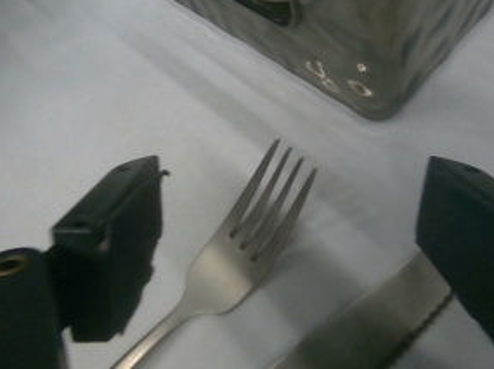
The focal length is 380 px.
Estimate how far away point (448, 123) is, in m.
0.132
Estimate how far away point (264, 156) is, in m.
0.142
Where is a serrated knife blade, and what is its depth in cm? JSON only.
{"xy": [364, 338], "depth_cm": 11.0}
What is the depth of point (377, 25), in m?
0.097
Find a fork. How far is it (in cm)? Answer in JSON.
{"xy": [233, 260], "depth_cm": 12.9}
